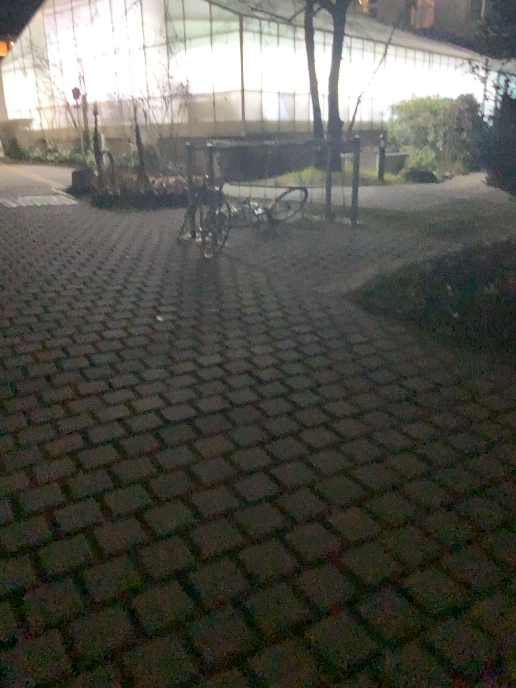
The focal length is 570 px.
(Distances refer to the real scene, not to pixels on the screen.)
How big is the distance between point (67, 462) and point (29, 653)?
106 centimetres

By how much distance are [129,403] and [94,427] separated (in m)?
0.30

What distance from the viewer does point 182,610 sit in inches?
71.6

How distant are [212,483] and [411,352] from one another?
200 cm

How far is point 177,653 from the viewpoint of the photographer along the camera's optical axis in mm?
1671

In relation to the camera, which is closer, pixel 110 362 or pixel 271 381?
pixel 271 381

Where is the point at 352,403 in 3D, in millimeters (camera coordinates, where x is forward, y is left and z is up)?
(3252, -538, -377)

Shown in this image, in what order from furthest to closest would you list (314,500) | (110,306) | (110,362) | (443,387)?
(110,306), (110,362), (443,387), (314,500)

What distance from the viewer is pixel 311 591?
6.23 ft

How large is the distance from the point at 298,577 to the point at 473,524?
0.77 metres

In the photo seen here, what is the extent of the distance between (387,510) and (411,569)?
0.34 m

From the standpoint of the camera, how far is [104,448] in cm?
274

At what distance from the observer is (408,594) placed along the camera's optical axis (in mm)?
1896

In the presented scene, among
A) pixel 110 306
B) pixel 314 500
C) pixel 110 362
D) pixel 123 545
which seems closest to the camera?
pixel 123 545

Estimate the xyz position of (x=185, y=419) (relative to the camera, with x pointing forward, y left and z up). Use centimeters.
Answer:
(304, 38, -44)

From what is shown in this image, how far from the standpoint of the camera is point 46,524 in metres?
2.22

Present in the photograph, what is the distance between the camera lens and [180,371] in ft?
11.9

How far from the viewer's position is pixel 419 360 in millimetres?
3826

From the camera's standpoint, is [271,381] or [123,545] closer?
[123,545]

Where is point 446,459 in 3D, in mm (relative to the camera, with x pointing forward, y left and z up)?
(2689, -885, -576)

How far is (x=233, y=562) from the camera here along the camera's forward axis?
203cm

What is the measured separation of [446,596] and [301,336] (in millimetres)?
2527
